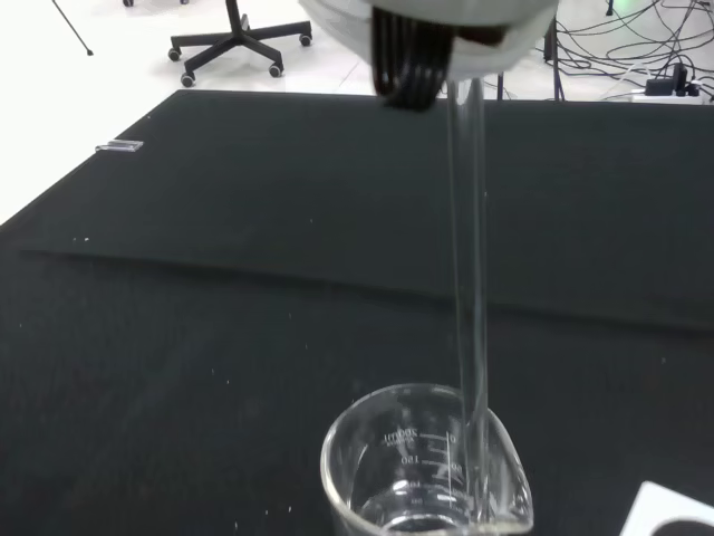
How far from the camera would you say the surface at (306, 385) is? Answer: 40.6 centimetres
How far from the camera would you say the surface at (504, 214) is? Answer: 53.4 centimetres
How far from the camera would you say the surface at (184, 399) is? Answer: 40.6 centimetres
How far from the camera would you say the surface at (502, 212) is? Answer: 53.7 centimetres
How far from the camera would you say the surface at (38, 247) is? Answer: 56.0 centimetres
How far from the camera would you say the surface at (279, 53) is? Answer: 281.6 centimetres
